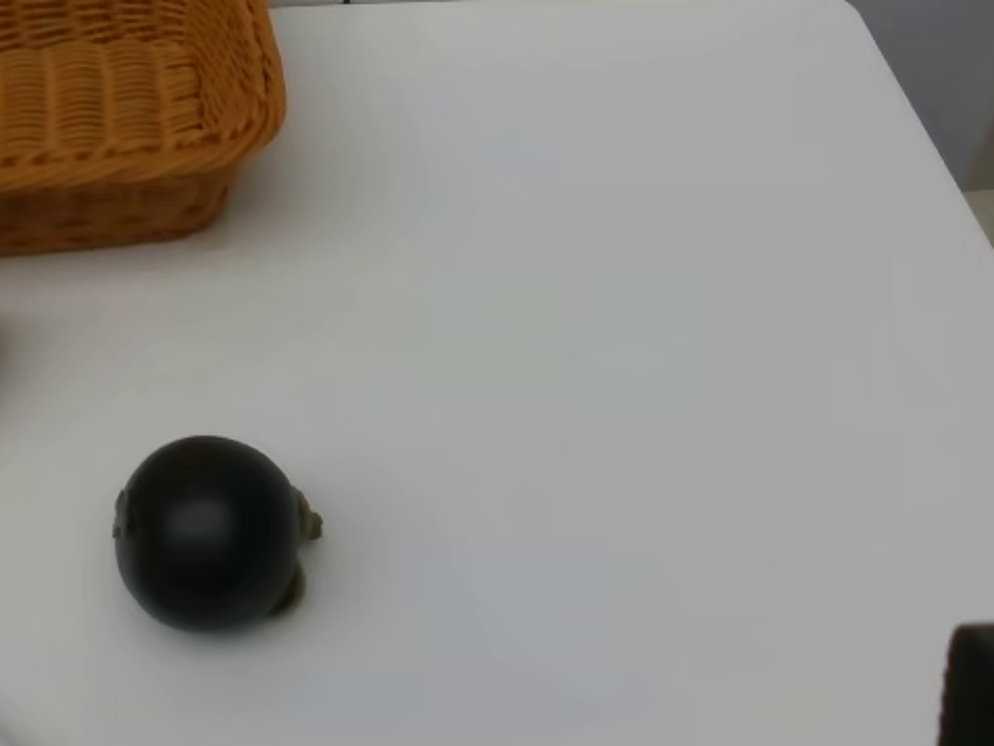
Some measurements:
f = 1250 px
Q: If this image were projected onto a see-through screen, is the dark fruit at (211, 528) on the right or left for viewers behind the screen?
A: Right
Q: Would turning the camera left swing it toward or away from the tan basket at (55, 80)?
A: Toward
